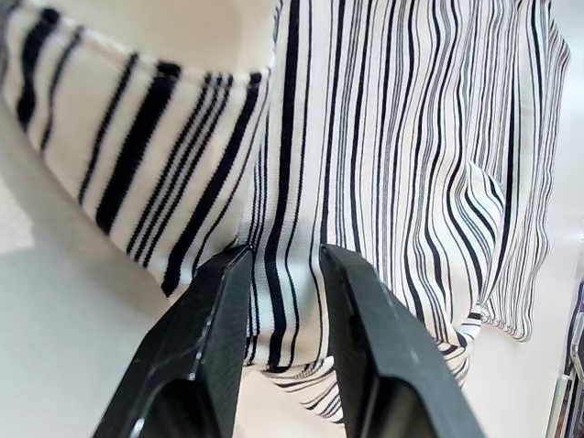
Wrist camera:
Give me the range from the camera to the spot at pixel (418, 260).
15.6 cm.

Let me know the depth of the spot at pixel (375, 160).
13.7 cm.

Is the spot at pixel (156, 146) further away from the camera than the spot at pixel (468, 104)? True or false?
False.

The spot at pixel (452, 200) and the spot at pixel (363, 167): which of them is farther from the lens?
The spot at pixel (452, 200).

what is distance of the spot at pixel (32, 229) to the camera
6.8 cm.

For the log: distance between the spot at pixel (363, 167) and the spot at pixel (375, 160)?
1.0 cm.

